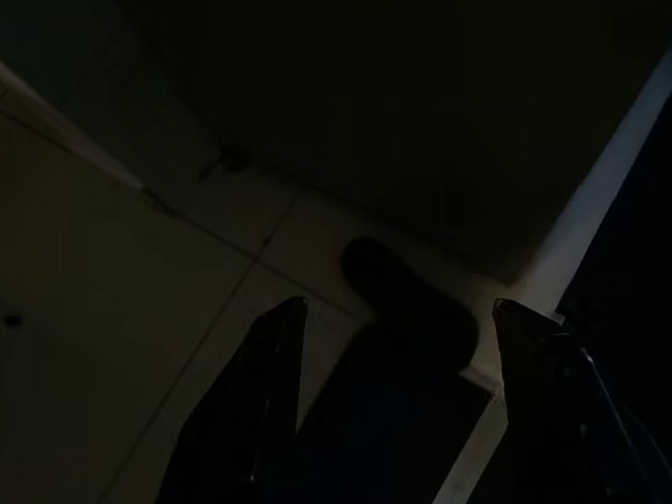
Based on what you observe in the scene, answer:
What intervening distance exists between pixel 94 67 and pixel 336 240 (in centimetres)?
40.0

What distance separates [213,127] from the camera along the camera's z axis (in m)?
0.83

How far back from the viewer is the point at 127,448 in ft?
2.68

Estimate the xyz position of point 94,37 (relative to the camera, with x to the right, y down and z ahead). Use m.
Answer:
(-0.263, -0.234, 0.614)

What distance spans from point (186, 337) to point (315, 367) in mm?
206

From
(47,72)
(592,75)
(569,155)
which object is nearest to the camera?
(592,75)

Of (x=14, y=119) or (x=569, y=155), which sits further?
(x=14, y=119)

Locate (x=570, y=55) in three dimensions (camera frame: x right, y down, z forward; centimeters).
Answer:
(14.0, -11.8, 32.7)

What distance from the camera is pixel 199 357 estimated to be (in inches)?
32.92

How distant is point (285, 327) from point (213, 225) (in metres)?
0.83

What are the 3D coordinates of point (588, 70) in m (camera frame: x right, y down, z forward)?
(0.153, -0.110, 0.331)

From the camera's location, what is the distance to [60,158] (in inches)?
39.31

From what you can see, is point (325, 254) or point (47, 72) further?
point (325, 254)

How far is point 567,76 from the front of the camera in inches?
13.57

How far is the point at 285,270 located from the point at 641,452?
79.7cm

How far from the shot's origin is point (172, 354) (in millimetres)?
845

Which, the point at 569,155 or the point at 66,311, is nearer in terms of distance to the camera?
the point at 569,155

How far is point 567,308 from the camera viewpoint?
763mm

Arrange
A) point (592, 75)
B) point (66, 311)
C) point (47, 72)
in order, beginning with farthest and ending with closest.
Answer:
1. point (66, 311)
2. point (47, 72)
3. point (592, 75)

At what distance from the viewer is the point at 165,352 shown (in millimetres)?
849

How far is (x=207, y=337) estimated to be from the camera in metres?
0.84

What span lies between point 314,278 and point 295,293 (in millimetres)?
36

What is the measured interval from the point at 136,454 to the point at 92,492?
83 mm
